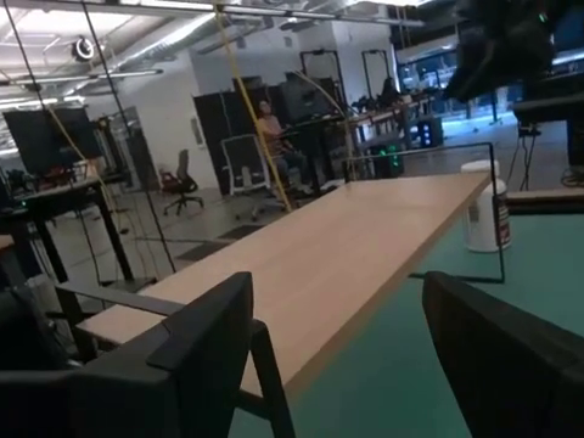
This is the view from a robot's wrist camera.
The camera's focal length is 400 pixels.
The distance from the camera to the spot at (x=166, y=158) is 4.61 meters.
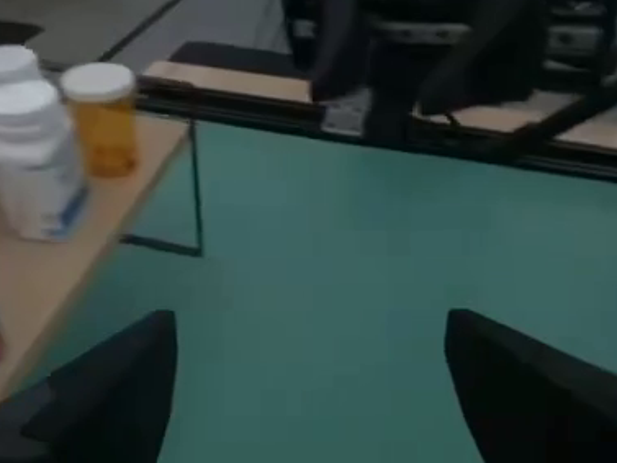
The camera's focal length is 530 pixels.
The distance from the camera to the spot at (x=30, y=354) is 0.25 meters.
